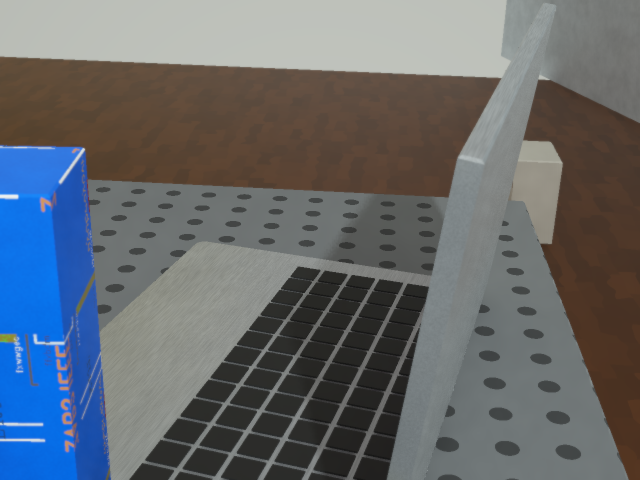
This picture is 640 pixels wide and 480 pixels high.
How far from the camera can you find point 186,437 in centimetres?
44.3

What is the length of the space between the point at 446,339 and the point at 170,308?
29.3 cm

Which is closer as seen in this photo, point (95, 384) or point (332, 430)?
point (95, 384)

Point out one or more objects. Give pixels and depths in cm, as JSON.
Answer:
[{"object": "laptop", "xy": [313, 338], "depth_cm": 53.4}]

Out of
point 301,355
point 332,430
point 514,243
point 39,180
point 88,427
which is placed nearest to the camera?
point 39,180

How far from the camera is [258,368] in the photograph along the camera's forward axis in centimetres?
50.4

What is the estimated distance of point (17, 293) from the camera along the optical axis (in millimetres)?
270

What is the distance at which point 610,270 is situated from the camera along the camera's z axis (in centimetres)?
262.3

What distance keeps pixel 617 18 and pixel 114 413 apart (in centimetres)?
410.9

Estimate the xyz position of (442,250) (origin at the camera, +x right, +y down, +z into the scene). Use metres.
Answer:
(0.037, 0.003, 0.278)

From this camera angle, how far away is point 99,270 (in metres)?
0.640

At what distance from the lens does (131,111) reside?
4005mm

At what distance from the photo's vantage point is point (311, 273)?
61.5 centimetres

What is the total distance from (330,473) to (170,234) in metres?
0.324

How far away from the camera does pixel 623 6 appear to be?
4.098m

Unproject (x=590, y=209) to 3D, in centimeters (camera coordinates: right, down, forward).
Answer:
(90.3, -10.2, 306.3)

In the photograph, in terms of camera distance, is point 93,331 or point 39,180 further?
point 93,331

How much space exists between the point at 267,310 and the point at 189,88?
12.982 feet
